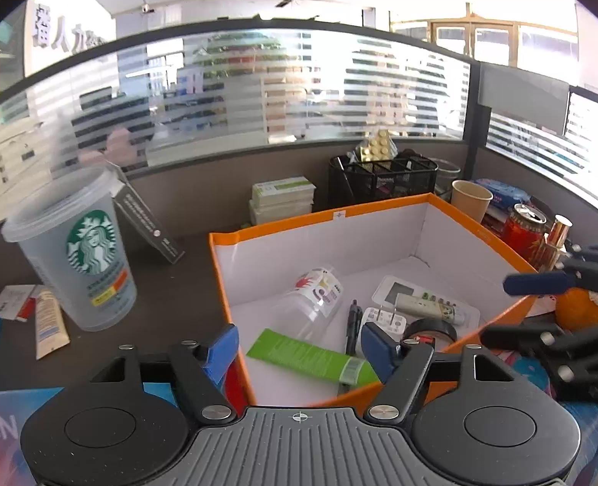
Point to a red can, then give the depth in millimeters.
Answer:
(524, 226), 295 millimeters

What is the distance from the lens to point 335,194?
472 millimetres

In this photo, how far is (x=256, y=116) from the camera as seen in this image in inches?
16.43

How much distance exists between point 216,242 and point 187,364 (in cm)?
20.4

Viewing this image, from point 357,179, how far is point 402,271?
6.26 inches

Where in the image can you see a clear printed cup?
[311,297]

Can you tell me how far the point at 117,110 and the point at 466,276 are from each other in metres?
0.53

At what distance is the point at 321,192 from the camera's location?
512mm

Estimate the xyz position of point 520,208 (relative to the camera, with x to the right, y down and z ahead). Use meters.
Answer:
(0.311, -0.054, 0.311)

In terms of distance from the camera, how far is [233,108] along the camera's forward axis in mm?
398

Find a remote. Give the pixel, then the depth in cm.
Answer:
(399, 289), 31.7 cm

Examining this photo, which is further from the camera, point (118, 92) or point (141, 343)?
point (118, 92)

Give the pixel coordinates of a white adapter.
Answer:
(382,319)

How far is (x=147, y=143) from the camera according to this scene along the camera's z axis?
14.68 inches

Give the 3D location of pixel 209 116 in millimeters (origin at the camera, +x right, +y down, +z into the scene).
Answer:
(-136, -194, 390)

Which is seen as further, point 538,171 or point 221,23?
point 538,171

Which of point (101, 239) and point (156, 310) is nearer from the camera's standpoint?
point (101, 239)

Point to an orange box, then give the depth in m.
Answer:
[380,210], 0.331 m

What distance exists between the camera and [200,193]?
1.439 feet

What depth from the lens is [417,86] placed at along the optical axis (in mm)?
478

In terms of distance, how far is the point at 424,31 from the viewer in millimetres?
3489

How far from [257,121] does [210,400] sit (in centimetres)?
43.0

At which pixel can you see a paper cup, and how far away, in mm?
(471, 198), 389 mm
